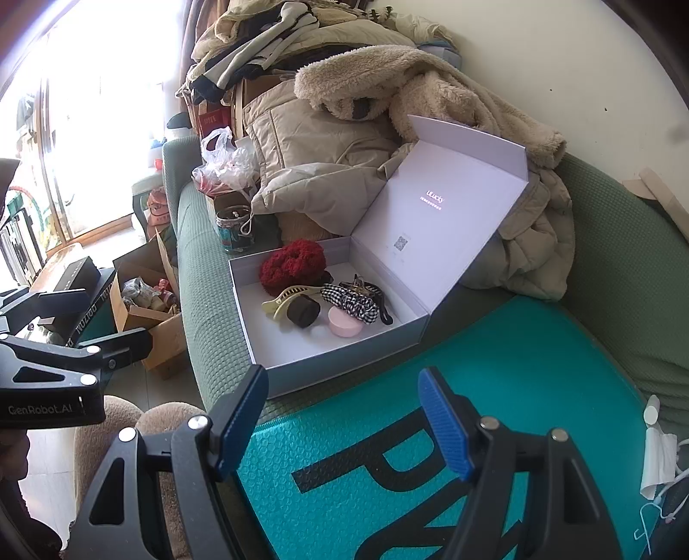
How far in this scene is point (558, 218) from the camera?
0.44 metres

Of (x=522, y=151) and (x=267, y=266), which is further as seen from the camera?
(x=267, y=266)

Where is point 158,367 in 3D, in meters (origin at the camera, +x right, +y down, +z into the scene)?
(-0.503, 0.191, 0.578)

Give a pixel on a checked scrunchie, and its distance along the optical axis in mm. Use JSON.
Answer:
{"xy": [355, 299], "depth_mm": 367}

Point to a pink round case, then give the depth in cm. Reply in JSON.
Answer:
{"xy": [345, 323], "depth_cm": 36.4}

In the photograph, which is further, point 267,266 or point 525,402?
point 267,266

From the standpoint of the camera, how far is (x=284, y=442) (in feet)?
0.82

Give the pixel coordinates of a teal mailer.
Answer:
(430,430)

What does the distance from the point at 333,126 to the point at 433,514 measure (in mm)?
625

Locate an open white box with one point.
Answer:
[275,366]

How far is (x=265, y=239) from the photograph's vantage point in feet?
1.83

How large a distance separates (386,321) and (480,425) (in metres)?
0.32

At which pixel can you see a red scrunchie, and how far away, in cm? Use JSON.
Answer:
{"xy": [293, 266], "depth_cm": 39.5}

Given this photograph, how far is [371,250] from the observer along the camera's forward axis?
44.1 cm

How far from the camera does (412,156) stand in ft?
1.36

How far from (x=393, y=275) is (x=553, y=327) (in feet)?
1.19

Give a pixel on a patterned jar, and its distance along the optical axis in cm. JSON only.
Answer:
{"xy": [232, 228], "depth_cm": 48.6}

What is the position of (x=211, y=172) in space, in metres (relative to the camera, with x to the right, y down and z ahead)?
(-0.288, -0.274, 0.482)

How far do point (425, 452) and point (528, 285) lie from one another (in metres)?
0.41

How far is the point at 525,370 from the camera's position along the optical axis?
1.095ft

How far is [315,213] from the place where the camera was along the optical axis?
45.0 centimetres

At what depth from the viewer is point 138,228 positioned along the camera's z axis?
112.0 centimetres

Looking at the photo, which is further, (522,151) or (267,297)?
(267,297)
